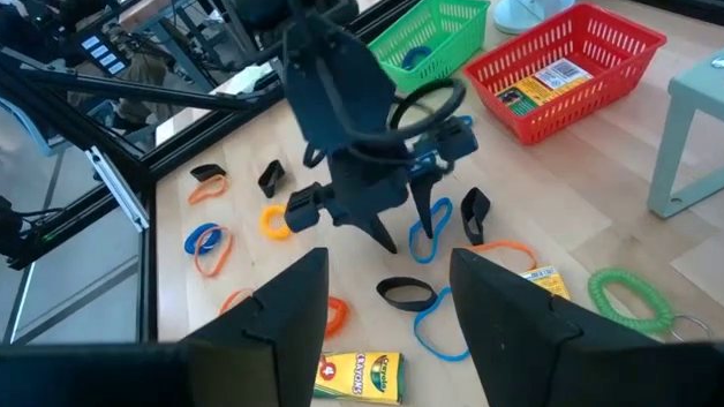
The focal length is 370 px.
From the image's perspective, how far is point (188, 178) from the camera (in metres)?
0.62

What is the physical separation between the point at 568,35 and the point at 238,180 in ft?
1.55

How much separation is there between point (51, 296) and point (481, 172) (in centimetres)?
261.7

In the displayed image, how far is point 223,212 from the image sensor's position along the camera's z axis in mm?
532

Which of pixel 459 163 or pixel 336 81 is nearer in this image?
pixel 336 81

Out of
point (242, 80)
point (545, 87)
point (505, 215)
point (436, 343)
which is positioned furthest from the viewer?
point (242, 80)

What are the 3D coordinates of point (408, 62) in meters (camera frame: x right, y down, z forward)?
(0.069, -0.208, 0.551)

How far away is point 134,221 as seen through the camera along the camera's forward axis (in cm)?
58.4

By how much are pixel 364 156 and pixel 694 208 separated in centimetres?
27.0

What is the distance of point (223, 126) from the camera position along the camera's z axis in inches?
25.33

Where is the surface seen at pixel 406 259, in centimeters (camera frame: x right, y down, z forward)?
(4.4, 5.6, 37.4)

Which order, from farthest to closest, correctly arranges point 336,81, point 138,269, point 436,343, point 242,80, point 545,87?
1. point 242,80
2. point 138,269
3. point 545,87
4. point 436,343
5. point 336,81

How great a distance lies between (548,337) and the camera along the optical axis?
0.207 feet

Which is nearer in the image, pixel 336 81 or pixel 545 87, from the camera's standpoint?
pixel 336 81

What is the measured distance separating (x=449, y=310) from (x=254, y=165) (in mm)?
371

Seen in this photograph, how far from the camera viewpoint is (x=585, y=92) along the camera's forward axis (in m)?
0.35

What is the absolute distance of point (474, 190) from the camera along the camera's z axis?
1.214 feet

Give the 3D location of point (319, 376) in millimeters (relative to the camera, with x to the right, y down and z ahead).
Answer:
(-36, 149, 322)

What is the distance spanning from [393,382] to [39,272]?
113.48 inches

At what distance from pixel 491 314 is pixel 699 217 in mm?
319

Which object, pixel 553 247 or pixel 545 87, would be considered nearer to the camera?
pixel 553 247

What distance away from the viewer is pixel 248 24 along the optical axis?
0.26m

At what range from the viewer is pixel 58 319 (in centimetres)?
196.0
